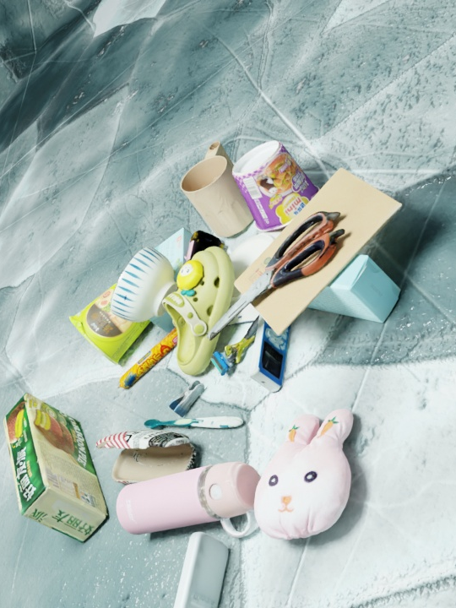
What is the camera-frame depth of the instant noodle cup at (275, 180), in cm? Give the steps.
Opposite edges: (243, 154), (293, 218)
Real size across the line of sight ≈ 11.9 cm
Apparent size = √((293 − 243)² + (218 − 154)²) = 81 px
Focal length ≈ 770 px
Distance from the camera = focal length × real size ÷ apparent size = 770 × 11.9 ÷ 81 = 113.1 cm
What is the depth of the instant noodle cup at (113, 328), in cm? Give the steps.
Opposite edges: (89, 303), (129, 348)
Real size across the line of sight ≈ 10.0 cm
Apparent size = √((129 − 89)² + (348 − 303)²) = 60 px
Distance from the camera = focal length × real size ÷ apparent size = 770 × 10.0 ÷ 60 = 128.3 cm
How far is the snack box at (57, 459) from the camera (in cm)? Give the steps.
Opposite edges: (28, 394), (72, 538)
Real size across the line of sight ≈ 22.5 cm
Apparent size = √((72 − 28)² + (538 − 394)²) = 151 px
Distance from the camera = focal length × real size ÷ apparent size = 770 × 22.5 ÷ 151 = 114.7 cm
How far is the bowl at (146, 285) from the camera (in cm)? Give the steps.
Opposite edges: (160, 253), (124, 319)
Real size across the line of sight ≈ 11.3 cm
Apparent size = √((160 − 124)² + (319 − 253)²) = 75 px
Distance from the camera = focal length × real size ÷ apparent size = 770 × 11.3 ÷ 75 = 116.0 cm
